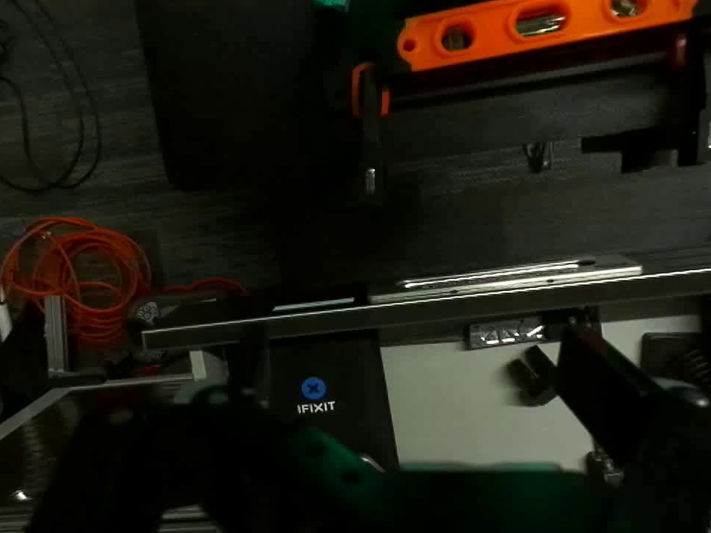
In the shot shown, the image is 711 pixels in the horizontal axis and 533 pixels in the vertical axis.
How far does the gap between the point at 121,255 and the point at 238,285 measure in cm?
30.6

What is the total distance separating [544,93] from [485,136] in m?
0.051

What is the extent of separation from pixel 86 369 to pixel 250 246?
54.5 centimetres

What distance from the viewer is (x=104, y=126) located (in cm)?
129.9

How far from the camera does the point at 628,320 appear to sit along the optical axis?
0.472m

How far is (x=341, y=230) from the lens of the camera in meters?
1.301

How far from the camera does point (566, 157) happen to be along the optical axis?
122.4 centimetres

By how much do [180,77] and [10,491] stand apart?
2.330 feet

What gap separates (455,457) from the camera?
51.3 centimetres

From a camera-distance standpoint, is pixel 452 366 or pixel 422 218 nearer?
pixel 452 366

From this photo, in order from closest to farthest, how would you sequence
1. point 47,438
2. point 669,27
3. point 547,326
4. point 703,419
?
point 703,419 < point 669,27 < point 547,326 < point 47,438

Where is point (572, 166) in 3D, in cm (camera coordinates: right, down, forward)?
(47.1, -21.9, 122.8)

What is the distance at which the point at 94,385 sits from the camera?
125.9 centimetres

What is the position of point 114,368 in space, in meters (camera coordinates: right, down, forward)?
(-0.612, 0.259, 1.336)

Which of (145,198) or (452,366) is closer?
(452,366)

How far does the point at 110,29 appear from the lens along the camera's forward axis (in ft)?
4.116

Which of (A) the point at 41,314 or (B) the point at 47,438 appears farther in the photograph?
(A) the point at 41,314

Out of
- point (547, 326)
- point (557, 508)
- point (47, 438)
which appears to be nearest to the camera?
point (557, 508)

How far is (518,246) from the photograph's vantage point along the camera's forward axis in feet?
4.191

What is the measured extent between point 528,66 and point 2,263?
1.450 meters

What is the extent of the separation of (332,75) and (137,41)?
1055 millimetres

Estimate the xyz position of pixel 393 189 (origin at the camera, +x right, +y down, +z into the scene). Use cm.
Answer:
(8.7, -17.8, 127.3)

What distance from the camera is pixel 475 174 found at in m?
1.250
